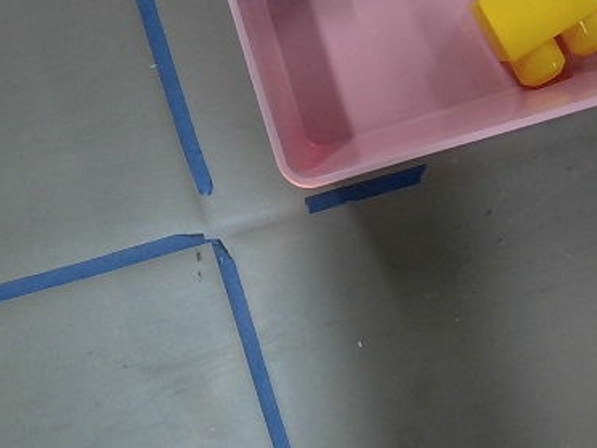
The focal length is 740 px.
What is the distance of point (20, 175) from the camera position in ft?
1.469

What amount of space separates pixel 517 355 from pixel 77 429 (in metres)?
0.276

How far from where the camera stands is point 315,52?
426mm

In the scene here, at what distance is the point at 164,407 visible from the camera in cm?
46.9

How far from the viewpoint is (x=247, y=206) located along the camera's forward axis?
1.461 feet

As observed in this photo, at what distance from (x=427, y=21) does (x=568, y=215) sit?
0.468 feet

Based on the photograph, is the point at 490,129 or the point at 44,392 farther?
the point at 44,392

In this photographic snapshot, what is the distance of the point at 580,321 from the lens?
0.449 metres

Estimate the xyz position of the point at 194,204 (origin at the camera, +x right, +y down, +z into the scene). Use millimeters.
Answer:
(-61, -12, 446)

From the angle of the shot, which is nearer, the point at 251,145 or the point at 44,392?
the point at 251,145

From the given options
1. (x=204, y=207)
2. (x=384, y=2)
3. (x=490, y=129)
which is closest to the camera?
(x=490, y=129)

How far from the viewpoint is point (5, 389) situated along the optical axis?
0.471m

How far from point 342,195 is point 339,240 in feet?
0.090

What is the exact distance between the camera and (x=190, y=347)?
1.515 ft

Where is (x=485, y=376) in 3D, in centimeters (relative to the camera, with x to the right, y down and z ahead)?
(11.5, 9.4, 45.7)

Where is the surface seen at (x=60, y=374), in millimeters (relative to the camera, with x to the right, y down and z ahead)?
(-146, 92, 468)

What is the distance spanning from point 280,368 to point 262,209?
0.099 meters

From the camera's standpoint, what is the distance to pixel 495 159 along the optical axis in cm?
43.4

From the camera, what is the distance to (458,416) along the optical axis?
0.462 m

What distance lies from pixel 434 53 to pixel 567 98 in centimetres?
10.0

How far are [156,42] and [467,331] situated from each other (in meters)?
0.253

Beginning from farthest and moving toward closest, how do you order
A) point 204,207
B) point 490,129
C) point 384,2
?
point 204,207 → point 384,2 → point 490,129

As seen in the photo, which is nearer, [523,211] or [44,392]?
[523,211]
